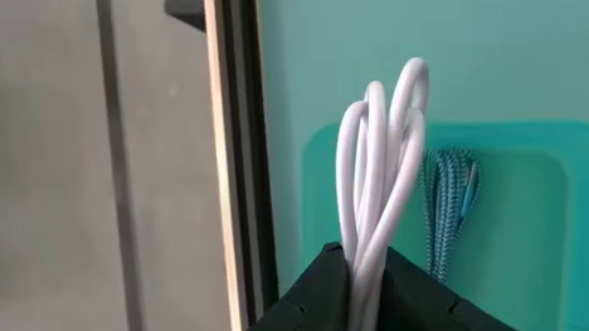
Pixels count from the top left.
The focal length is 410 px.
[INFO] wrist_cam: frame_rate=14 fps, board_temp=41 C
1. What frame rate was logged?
14 fps
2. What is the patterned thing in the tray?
It is a folded bundle of blue cord with a woven pattern.
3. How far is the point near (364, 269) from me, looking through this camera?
8.7cm
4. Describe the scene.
A black gripper at the bottom of the view holds a looped white cord. Behind it, a patterned blue cord lies in a teal tray on a pale green-blue surface. To the left, past a dark edge with a light strip, is a grey surface crossed by a dark line.
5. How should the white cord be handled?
Keep a gentle but steady grip around the bundled loops so that none of them slip out or snag.
